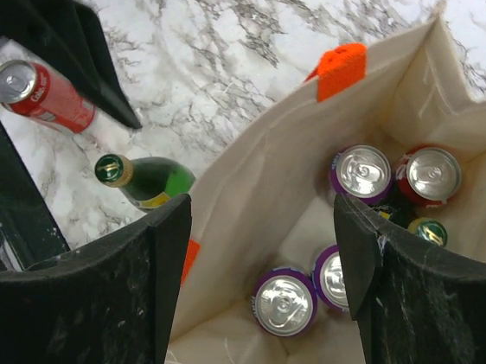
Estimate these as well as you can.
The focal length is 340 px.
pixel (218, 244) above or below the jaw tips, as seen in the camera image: Below
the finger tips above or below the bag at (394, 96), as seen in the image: Below
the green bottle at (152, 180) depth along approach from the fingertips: 11.7 cm
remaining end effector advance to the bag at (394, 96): 18.0 cm
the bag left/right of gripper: Right
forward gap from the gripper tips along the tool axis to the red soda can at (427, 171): 12.3 cm
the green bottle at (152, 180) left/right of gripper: Left
